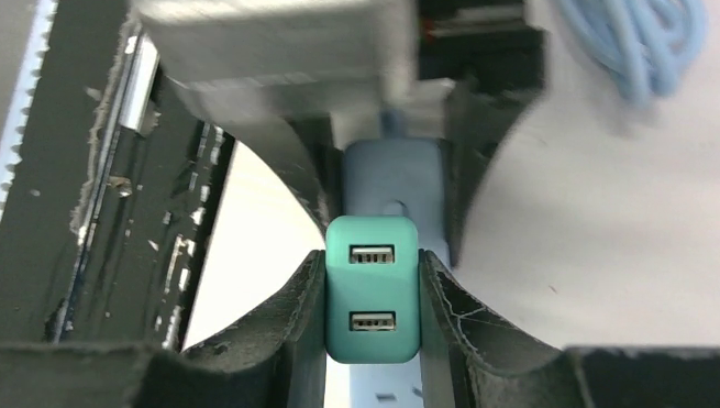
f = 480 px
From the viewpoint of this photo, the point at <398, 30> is 7 cm away.
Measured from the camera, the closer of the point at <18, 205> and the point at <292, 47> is the point at <292, 47>.
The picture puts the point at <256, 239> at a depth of 25 cm.
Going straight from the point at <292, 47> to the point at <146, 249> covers 22 cm.
